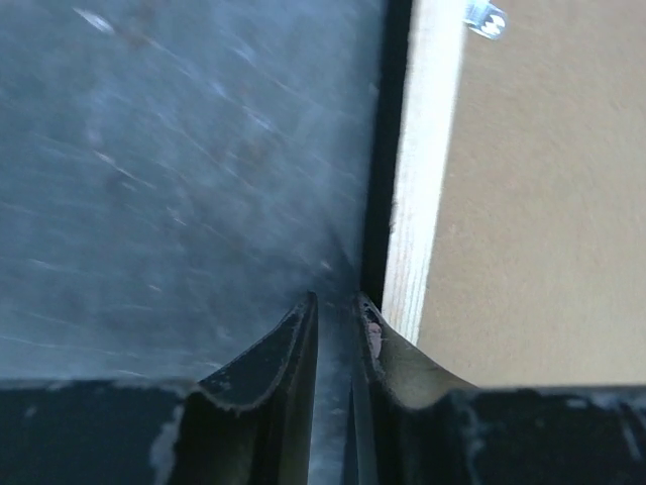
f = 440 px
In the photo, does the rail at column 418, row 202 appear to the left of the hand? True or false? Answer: false
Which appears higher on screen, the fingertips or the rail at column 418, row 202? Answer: the rail at column 418, row 202
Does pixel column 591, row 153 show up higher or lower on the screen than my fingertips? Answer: higher
